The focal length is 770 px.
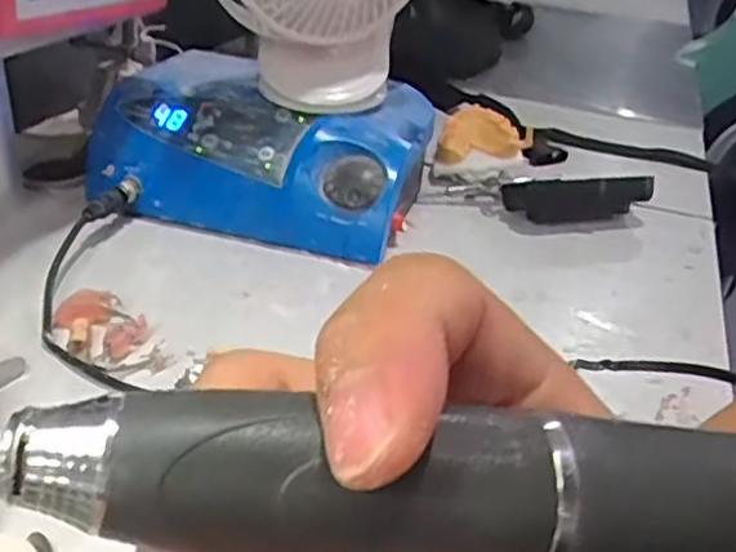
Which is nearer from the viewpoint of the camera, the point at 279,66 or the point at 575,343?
the point at 575,343

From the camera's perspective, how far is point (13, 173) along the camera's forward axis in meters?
0.558

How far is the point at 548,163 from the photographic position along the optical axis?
755 millimetres

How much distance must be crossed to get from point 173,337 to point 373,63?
26.5 cm

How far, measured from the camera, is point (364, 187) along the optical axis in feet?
1.737

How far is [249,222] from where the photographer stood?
21.36 inches

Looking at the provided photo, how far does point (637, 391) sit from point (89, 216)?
14.20 inches

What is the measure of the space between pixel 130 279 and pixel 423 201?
0.253m

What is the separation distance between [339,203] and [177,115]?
5.65 inches

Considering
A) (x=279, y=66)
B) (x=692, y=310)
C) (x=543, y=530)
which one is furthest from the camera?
(x=279, y=66)

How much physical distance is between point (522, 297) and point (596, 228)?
14.5 cm

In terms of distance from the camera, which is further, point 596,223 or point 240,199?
point 596,223

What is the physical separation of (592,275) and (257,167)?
0.251 metres

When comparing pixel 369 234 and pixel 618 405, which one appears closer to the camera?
pixel 618 405

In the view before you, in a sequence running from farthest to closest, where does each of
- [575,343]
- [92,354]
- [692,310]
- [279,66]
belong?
1. [279,66]
2. [692,310]
3. [575,343]
4. [92,354]

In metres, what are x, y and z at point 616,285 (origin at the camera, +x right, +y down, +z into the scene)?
(0.174, 0.007, 0.541)

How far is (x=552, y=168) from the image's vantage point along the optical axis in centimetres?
74.5

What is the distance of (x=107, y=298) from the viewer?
1.450 ft

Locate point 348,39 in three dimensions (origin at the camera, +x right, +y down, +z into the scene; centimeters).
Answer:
(-1.4, -17.3, 56.5)

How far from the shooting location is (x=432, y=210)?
2.034 ft

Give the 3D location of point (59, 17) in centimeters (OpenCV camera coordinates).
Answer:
(-18.4, -15.4, 46.0)

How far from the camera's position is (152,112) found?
566mm

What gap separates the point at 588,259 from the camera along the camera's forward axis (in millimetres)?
580
